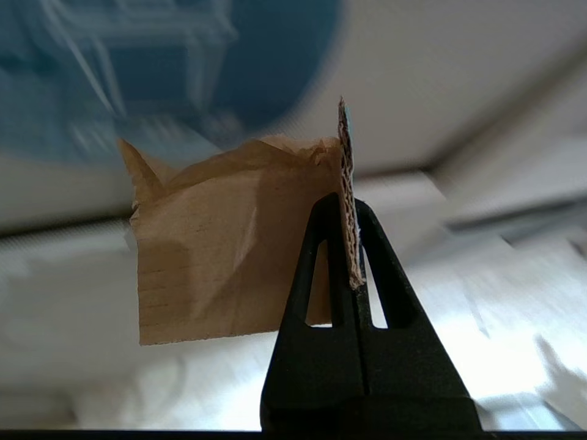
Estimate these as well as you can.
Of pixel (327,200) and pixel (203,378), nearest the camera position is pixel (327,200).
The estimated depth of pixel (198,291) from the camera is 5.4 inches.
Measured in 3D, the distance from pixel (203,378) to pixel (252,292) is 24.1 inches.
